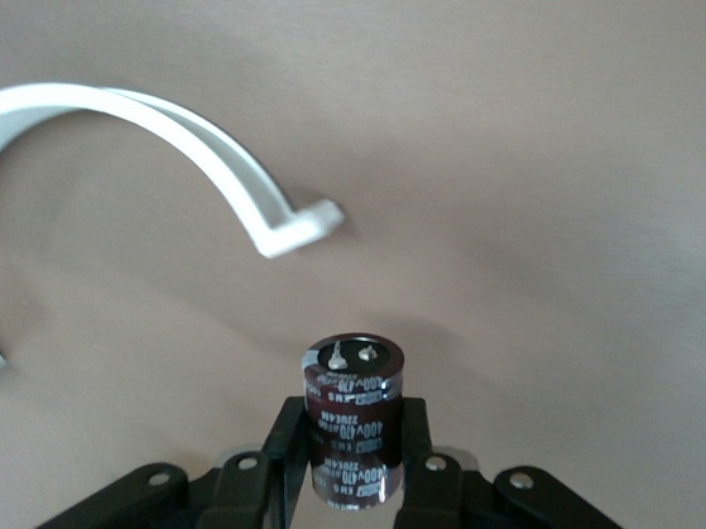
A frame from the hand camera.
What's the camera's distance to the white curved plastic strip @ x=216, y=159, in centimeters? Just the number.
16.7
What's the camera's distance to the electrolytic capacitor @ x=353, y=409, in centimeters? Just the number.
13.5
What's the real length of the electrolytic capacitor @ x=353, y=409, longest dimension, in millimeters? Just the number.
52
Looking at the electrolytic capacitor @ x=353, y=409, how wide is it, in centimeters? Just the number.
2.7
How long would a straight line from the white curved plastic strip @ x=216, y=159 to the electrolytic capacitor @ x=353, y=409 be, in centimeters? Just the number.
9.5
